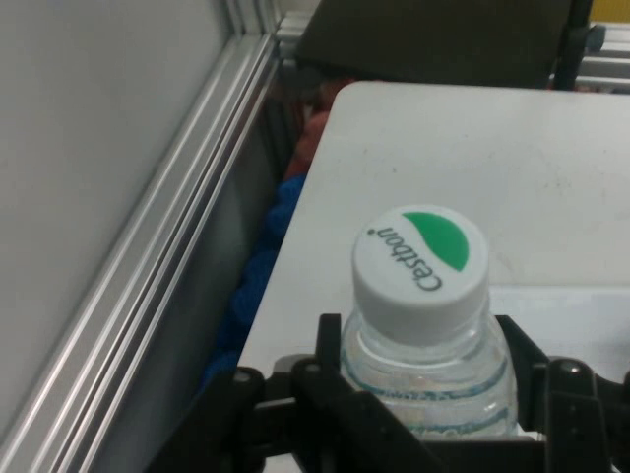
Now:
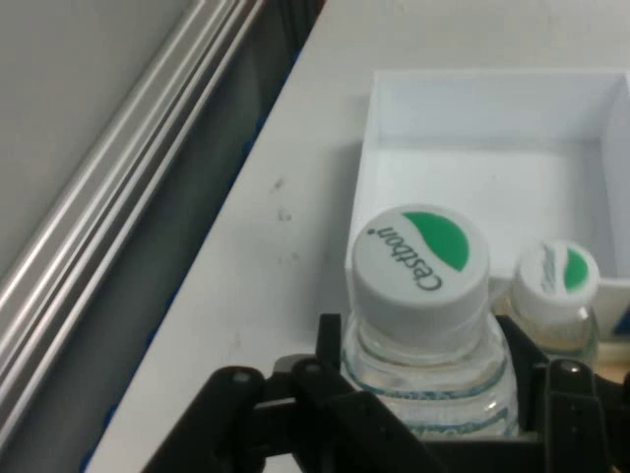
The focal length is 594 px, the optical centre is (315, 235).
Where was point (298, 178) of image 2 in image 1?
hidden
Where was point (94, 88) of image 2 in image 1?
[59, 280]
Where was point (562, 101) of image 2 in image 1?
[599, 318]
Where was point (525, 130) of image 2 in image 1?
[555, 340]
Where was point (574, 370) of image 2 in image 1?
on the gripper
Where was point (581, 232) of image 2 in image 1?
out of view
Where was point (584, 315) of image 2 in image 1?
out of view
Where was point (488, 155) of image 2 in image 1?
hidden
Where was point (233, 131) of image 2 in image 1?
[217, 268]
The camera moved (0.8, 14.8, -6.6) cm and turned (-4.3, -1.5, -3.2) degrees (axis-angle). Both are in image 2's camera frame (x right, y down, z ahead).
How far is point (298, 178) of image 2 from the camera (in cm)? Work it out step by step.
In image 1: hidden, so can't triangulate
Depth by eye ~ 54.8 cm
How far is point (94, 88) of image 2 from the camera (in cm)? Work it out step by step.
In image 1: (59, 280)
Lens distortion: small
Without the rotation = (59, 280) rotated by (4.3, 1.5, 3.2) degrees = (77, 221)
Shift in y = 221 - 88 = 133 px
Pixels from centre = 221 - 235 = -14 px
Depth = (focal length * move down - pixels from centre * move ahead) / shift = (594 * 14.8 - (-14) * (-6.6)) / 133 = (8791.2 - 92.4) / 133 = 8698.8 / 133 = 65.4 cm
